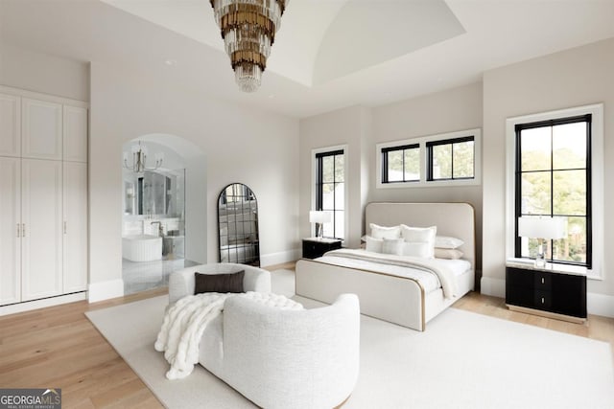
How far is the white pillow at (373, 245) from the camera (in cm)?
453.1
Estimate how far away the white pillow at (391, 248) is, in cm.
427.0
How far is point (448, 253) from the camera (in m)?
4.340
